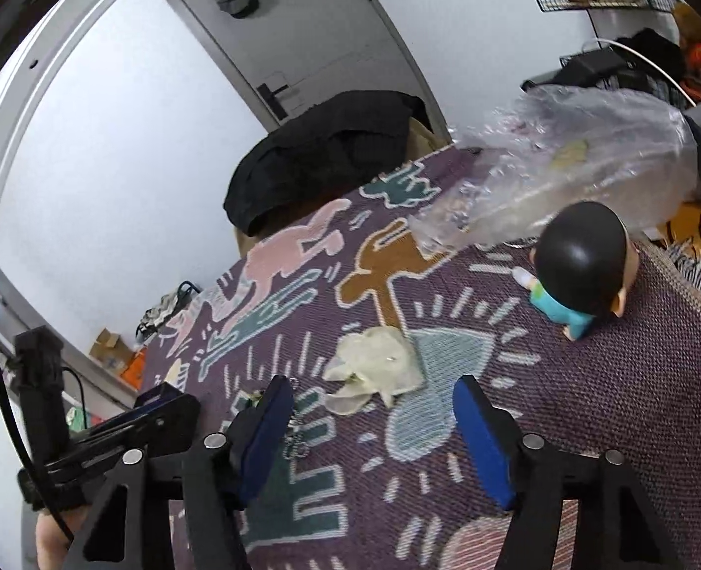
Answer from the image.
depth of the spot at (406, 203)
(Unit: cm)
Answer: 40 centimeters
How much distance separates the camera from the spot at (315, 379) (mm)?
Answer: 269 millimeters
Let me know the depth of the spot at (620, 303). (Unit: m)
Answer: 0.11 meters
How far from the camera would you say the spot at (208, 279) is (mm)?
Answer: 1919 millimeters
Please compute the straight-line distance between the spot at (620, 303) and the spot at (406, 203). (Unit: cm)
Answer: 32 centimeters
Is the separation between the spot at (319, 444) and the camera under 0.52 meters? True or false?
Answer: True
